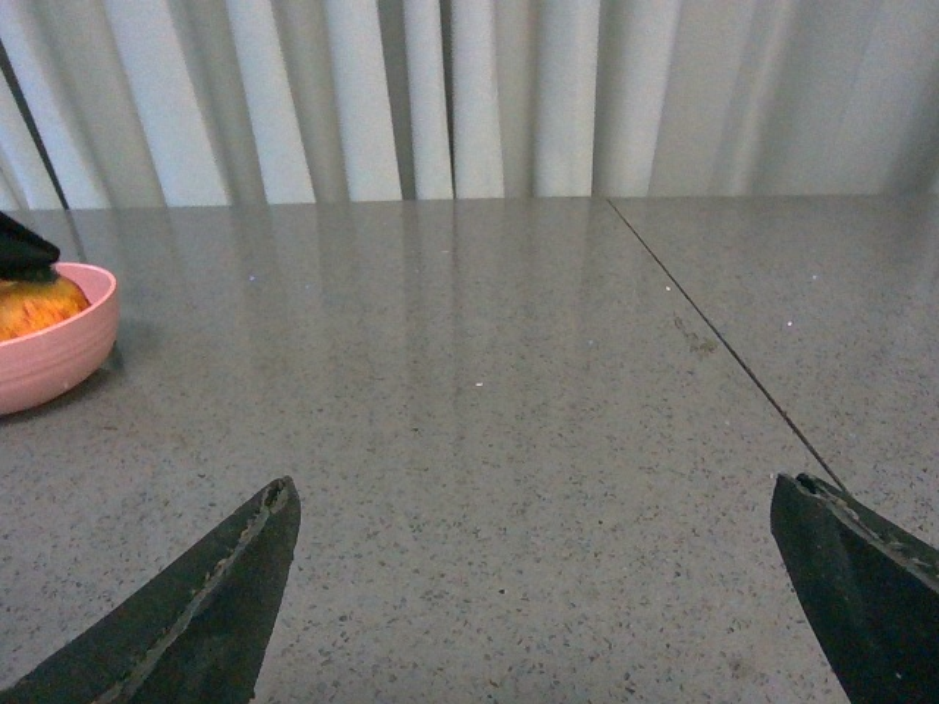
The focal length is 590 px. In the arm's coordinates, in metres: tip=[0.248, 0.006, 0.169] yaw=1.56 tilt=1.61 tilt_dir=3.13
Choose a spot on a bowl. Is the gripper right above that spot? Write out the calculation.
Bowl: pixel (50, 360)
Going straight down, the gripper lands: below the image
Gap right in the image ≈ -0.241 m
Gap up in the image ≈ 0.200 m
Image right, in the arm's axes = (cos(yaw), sin(yaw)) = (cos(1.56), sin(1.56)) = (0.011, 1.000)
Image up, in the arm's axes = (-sin(yaw), cos(yaw)) = (-1.000, 0.011)
Move = gap right × image right + gap up × image up = -0.241 × (0.011, 1.000) + 0.200 × (-1.000, 0.011) = (-0.203, -0.239) m
New position = tip + move = (0.248, 0.006) + (-0.203, -0.239) = (0.045, -0.233) m
Distance to move = √((-0.203)² + (-0.239)²) = 0.314 m
Lined up (within 0.02 m)? 0.314 ≥ 0.02, so no
